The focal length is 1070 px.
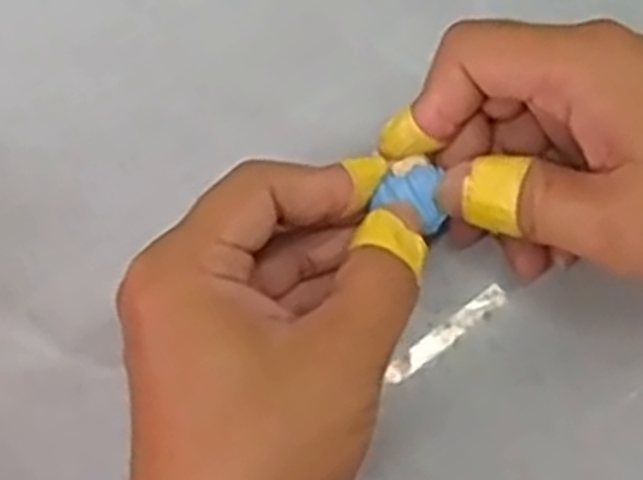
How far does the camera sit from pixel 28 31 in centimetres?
39.3

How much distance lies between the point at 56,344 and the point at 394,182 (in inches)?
5.12

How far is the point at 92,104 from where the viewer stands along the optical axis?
0.39 meters

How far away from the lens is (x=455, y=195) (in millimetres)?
339

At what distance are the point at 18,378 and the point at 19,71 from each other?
0.11 metres

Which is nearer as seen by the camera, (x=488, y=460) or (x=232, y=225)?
(x=232, y=225)

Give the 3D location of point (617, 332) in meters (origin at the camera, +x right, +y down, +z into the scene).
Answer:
(0.101, 0.031, 0.369)

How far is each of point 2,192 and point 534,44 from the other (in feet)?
0.64

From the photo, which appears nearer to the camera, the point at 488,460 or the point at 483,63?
the point at 483,63

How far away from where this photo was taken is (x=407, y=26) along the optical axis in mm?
390

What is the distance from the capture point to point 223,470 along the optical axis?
290 millimetres

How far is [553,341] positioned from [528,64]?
10.3cm

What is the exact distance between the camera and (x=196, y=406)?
0.976 ft

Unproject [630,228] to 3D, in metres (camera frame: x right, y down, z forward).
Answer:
(0.089, -0.003, 0.309)

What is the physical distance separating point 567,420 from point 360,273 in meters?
0.10

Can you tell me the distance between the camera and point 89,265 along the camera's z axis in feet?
1.25

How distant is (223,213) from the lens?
1.028 ft

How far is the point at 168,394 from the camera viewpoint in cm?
30.2

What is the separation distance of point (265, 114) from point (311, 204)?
7.0cm

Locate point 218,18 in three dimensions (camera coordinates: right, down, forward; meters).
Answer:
(-0.039, -0.084, 0.397)
